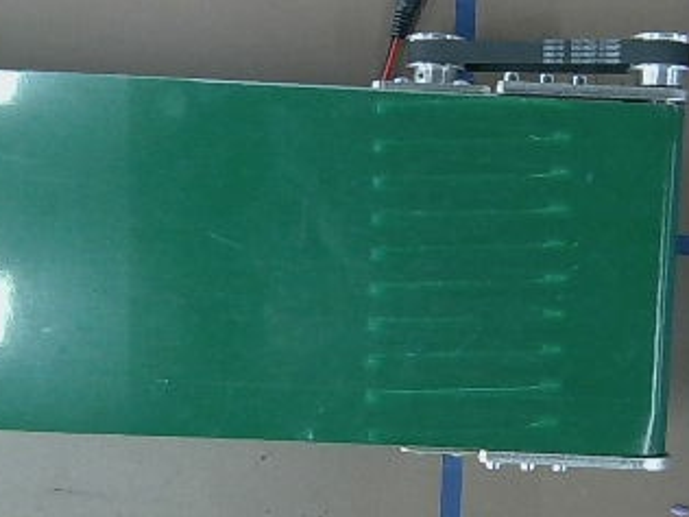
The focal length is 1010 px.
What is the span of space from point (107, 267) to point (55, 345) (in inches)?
1.55

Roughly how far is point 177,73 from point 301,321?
148mm

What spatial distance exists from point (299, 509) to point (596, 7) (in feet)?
0.925

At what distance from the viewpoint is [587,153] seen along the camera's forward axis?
40.9 cm

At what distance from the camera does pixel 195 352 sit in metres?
0.429

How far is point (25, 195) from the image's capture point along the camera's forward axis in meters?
0.435

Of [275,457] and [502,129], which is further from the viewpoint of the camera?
[275,457]

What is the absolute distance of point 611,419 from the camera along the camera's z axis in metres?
0.411

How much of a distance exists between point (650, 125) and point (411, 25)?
13.4cm

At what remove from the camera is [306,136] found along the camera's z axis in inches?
16.58

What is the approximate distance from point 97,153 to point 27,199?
0.035 metres

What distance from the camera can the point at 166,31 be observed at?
49.4 cm

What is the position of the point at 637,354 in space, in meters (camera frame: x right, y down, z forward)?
(0.122, 0.040, 0.410)

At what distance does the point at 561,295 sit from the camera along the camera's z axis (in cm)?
41.2

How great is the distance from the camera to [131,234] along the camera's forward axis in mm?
431

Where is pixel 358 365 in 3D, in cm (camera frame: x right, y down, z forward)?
(0.6, 4.5, 42.2)

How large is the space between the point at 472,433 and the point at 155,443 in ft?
0.553

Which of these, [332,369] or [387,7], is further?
[387,7]

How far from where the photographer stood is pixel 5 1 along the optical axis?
1.642 feet

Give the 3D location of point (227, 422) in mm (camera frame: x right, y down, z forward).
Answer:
(-48, 68, 428)

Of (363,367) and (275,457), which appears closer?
(363,367)
